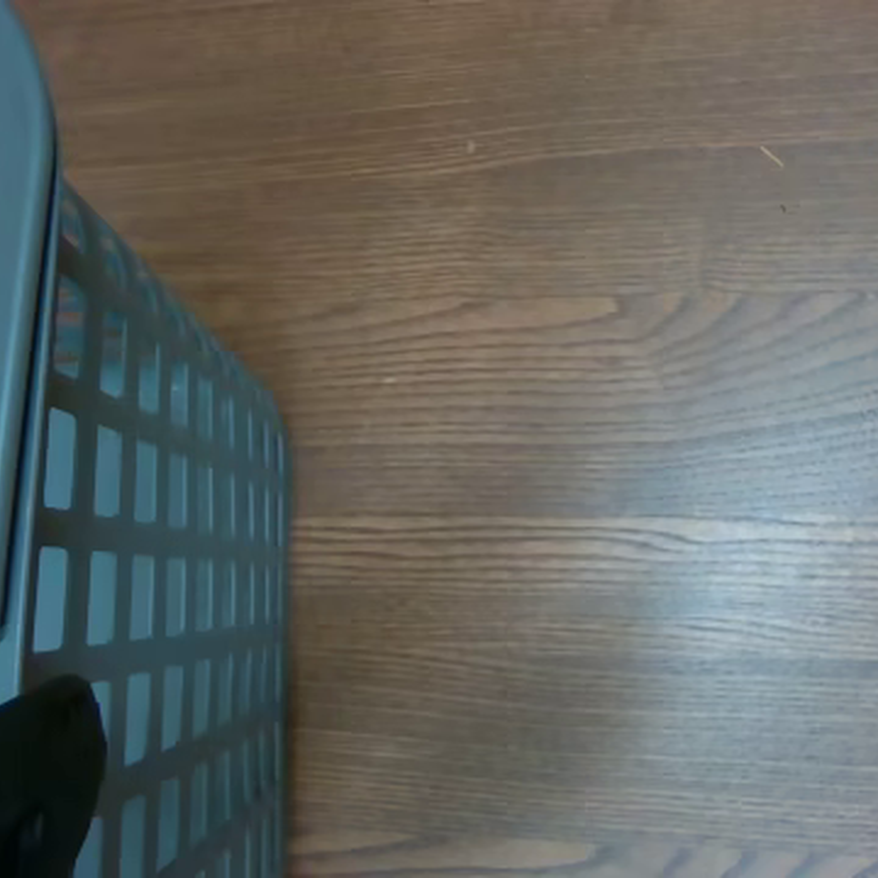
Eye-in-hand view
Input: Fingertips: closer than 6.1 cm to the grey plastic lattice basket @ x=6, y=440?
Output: Nope
